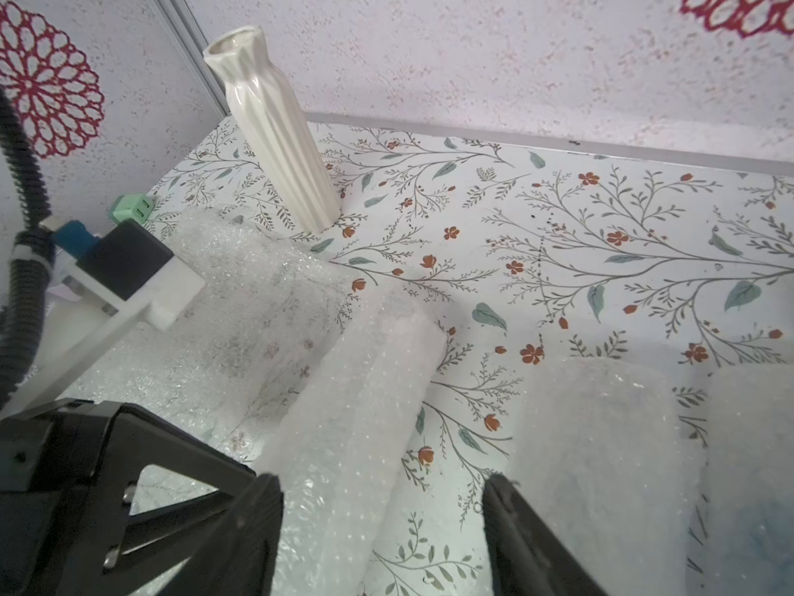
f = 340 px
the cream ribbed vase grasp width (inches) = 2.2
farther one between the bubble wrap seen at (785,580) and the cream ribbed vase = cream ribbed vase
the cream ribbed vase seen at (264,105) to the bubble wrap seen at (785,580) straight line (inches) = 16.1
